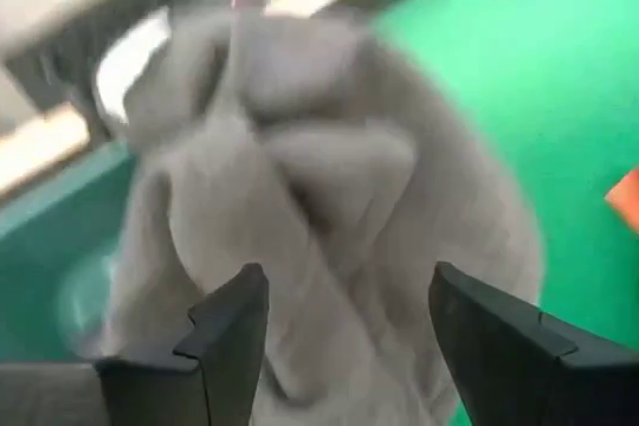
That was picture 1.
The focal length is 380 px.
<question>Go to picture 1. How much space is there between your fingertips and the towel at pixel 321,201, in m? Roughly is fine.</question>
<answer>0.05</answer>
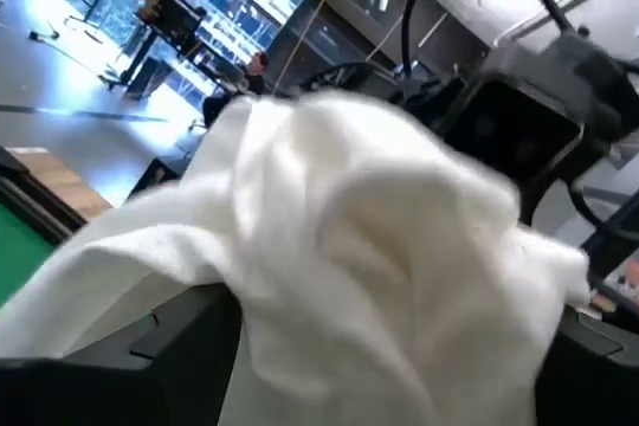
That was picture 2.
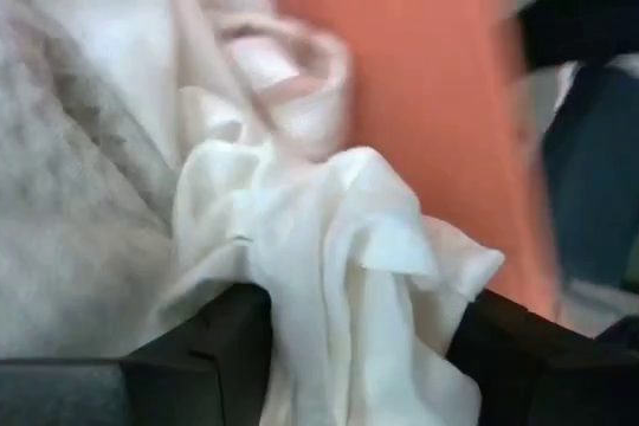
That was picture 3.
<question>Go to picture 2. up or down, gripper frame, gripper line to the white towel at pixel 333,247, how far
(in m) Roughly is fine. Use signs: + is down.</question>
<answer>-0.02</answer>
